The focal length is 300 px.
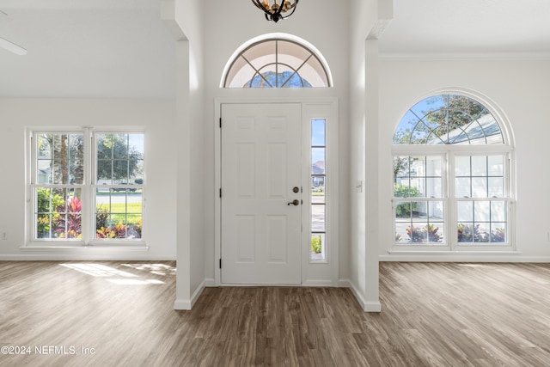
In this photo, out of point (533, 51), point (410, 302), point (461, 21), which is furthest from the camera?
point (533, 51)

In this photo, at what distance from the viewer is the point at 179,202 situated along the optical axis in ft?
9.91

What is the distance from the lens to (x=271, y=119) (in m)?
3.69

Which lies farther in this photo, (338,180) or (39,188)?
(39,188)

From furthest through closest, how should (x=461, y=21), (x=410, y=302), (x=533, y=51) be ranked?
(x=533, y=51)
(x=461, y=21)
(x=410, y=302)

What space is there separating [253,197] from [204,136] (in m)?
0.96

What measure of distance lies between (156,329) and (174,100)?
3561mm

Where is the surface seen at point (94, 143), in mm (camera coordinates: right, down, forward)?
(-3060, -683, 5031)

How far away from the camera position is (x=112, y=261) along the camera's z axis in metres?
4.82

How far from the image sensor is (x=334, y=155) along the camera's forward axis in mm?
3645

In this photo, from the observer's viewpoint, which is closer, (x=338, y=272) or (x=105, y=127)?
(x=338, y=272)

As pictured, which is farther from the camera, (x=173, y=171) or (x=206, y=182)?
(x=173, y=171)

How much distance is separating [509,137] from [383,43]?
2.59 metres

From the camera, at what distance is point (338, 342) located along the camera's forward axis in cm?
233

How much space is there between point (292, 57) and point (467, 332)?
348 centimetres

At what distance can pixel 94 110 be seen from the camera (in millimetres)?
4902

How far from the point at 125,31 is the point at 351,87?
2.97m

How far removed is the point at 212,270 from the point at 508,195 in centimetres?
480

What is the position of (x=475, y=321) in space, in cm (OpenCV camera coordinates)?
(183, 126, 271)

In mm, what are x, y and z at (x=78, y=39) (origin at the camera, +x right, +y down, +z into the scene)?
(-2576, -1894, 3902)

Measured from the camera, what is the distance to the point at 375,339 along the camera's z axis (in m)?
2.38

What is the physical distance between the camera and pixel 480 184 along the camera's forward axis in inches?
193

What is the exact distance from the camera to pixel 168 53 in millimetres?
4184
